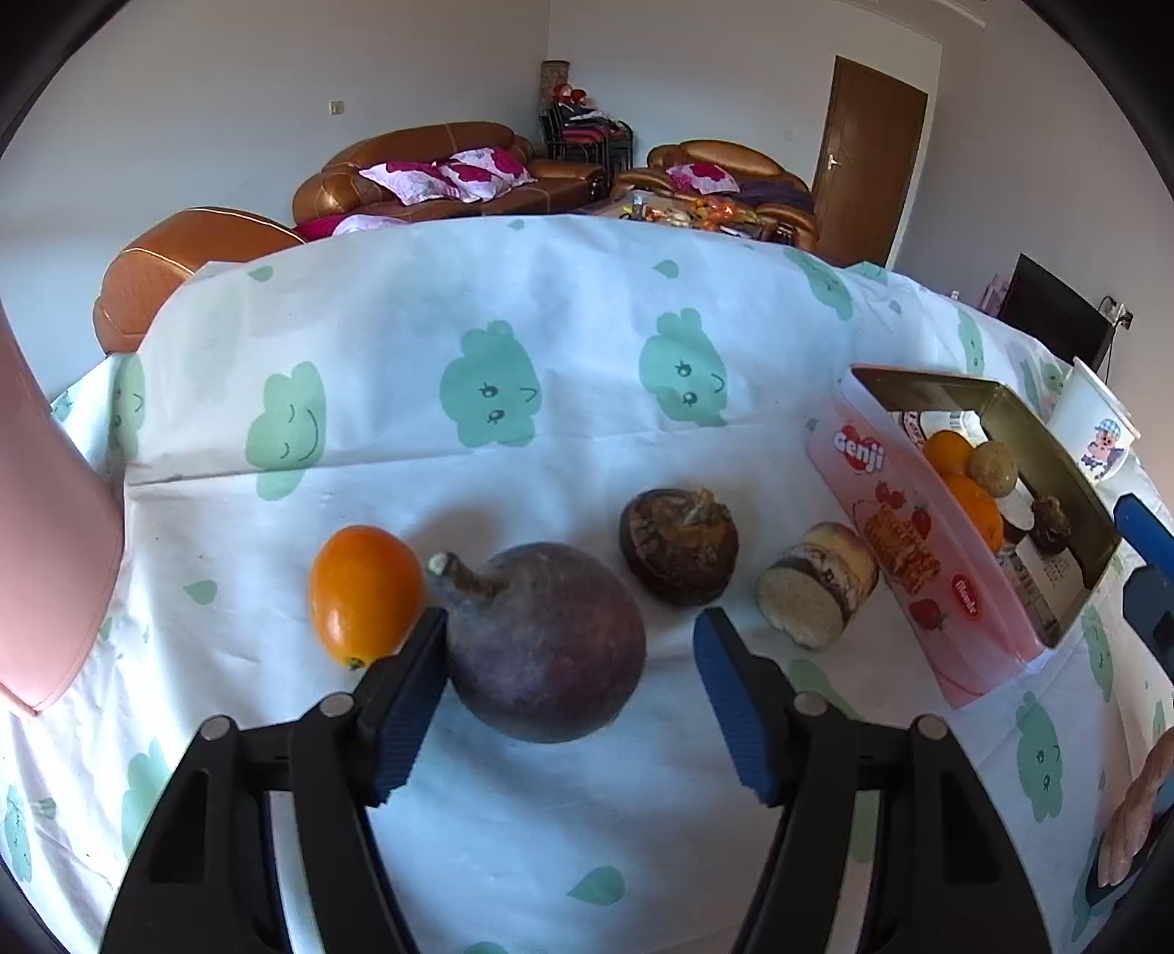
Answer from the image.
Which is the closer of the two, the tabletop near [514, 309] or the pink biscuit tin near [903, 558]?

pink biscuit tin

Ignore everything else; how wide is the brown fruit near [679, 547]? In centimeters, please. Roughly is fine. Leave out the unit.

4

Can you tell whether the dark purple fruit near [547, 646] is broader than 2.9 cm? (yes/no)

yes

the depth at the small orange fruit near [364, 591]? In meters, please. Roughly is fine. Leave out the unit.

0.11

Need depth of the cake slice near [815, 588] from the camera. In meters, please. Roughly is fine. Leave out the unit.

0.11

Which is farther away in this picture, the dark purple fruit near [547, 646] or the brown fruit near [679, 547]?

brown fruit

